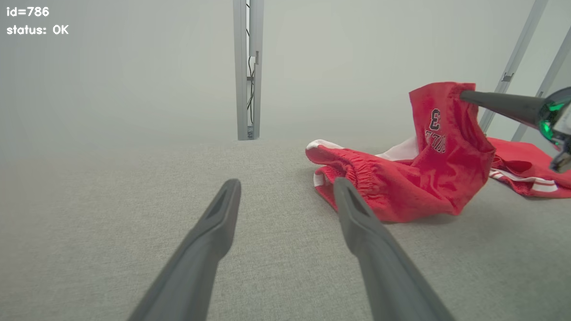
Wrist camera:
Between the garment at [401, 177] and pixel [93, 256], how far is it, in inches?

11.7 inches.

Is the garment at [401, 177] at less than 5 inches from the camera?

No.

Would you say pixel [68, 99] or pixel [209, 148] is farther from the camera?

Pixel [68, 99].

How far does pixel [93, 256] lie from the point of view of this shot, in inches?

7.9 inches.

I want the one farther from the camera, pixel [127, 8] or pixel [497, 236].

Pixel [127, 8].

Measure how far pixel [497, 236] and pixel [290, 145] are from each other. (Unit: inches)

12.6 inches.

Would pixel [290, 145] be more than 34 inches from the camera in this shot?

No.

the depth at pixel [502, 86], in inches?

35.9 inches.

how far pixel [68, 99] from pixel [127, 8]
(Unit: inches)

10.5 inches.

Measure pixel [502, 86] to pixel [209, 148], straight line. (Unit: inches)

45.8 inches.

